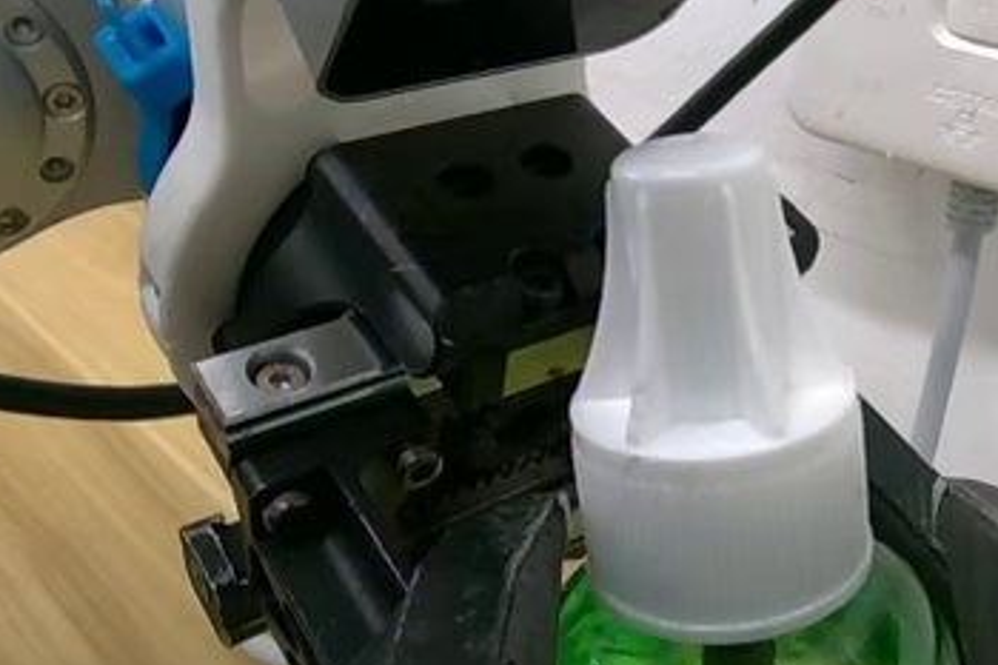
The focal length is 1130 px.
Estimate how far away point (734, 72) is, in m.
0.201
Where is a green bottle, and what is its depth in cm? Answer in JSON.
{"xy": [757, 663], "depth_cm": 9.7}
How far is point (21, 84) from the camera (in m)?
0.149
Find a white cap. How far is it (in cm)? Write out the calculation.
Location: (711, 415)
Opposite edges: (688, 139), (737, 639)
Size in pixels = √((737 - 688)² + (639 - 139)²) = 502 px
Real size ≈ 4.2 cm
Distance from the camera = focal length × real size / size in pixels = 1130 × 4.2 / 502 = 9.5 cm
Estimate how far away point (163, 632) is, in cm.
32.0
